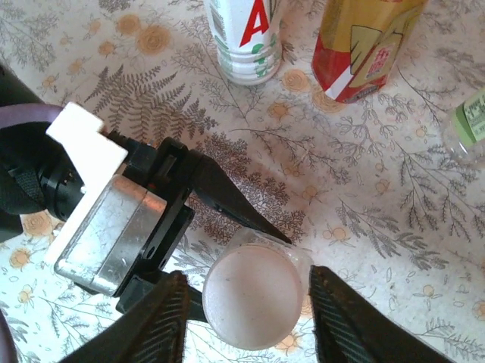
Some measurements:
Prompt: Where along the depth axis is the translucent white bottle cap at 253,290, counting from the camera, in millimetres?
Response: 113mm

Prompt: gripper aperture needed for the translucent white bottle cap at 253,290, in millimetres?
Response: 38mm

